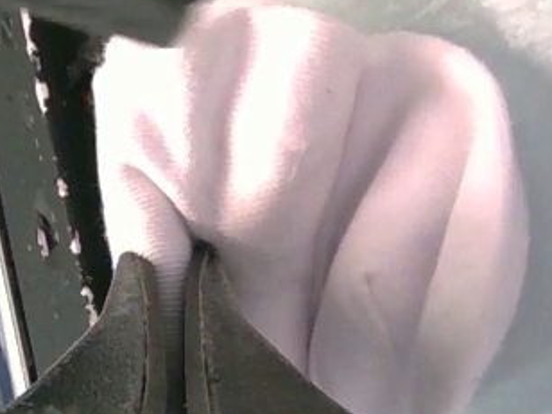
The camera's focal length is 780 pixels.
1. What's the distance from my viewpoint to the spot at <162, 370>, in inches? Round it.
4 inches
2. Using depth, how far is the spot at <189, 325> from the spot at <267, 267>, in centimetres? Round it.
4 centimetres
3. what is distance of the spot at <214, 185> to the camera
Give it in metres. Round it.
0.14 metres
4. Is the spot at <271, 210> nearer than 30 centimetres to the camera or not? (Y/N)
Y
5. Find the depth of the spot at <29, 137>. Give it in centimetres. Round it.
24 centimetres
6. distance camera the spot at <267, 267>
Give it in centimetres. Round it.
14 centimetres
